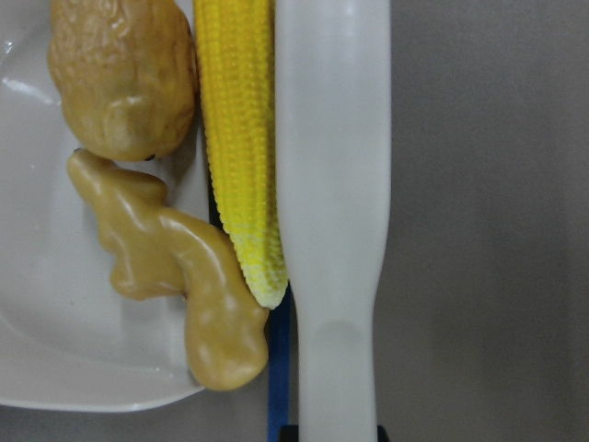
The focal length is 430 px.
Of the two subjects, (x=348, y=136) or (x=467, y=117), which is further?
(x=467, y=117)

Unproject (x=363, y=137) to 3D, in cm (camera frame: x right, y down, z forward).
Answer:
(1.9, -2.3, 11.8)

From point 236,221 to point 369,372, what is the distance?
0.236 feet

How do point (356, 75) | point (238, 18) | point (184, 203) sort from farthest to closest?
point (184, 203), point (238, 18), point (356, 75)

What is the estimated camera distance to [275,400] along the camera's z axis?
0.201 m

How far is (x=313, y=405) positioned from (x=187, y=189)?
117 millimetres

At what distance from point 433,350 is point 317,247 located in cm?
10.2

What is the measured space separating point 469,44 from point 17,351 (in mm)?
268

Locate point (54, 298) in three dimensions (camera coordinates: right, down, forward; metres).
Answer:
(-0.129, 0.043, 0.228)

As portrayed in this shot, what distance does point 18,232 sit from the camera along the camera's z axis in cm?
23.7

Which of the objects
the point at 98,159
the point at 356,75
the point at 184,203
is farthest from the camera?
the point at 184,203

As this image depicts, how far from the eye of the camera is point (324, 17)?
11.6 cm

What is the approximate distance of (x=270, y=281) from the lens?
161 mm

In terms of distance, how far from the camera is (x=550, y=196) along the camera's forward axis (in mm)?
186

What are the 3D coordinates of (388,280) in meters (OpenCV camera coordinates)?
(0.043, 0.028, 0.196)

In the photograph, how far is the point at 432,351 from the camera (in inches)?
7.47

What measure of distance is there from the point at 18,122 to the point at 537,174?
0.274 metres

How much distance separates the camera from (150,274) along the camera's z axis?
0.577 ft

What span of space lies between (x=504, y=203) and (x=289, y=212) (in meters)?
0.116

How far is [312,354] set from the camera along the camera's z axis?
12.1cm

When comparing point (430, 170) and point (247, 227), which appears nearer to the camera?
point (247, 227)

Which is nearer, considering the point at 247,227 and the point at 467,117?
the point at 247,227

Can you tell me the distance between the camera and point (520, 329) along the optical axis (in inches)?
7.22
